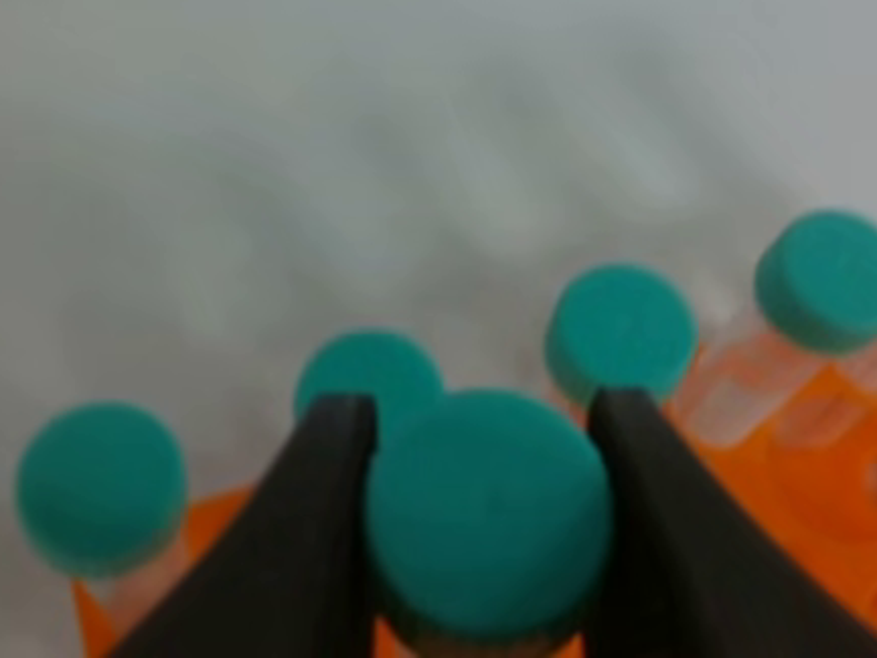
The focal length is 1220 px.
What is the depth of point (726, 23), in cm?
36.9
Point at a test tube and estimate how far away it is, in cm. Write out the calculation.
Pixel: (622, 329)
Endpoints: (546, 356), (694, 315)
Size in pixels = sqrt((694 - 546)^2 + (356 - 315)^2) = 154 px
True size: about 2.3 cm
Distance = focal length * true size / size in pixels = 1220 * 2.3 / 154 = 18.2 cm
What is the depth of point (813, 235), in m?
0.190
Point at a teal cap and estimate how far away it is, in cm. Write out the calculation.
Pixel: (100, 474)
Endpoints: (101, 403), (101, 576)
Size in pixels = 576 - 403 = 173 px
True size: about 2.0 cm
Distance = focal length * true size / size in pixels = 1220 * 2.0 / 173 = 14.1 cm
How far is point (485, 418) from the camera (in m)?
0.100
